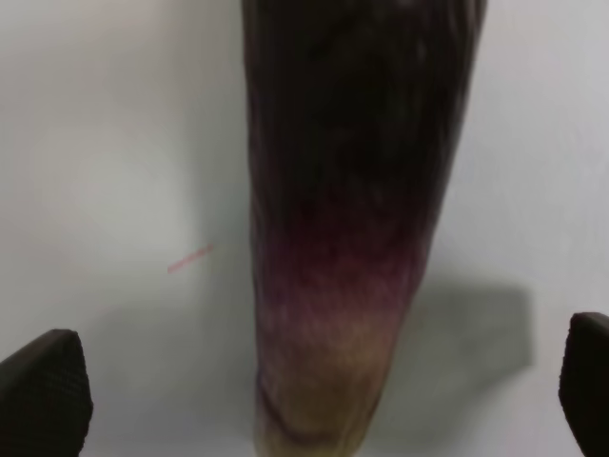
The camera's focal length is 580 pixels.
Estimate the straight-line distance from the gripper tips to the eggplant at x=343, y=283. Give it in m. 0.030 metres
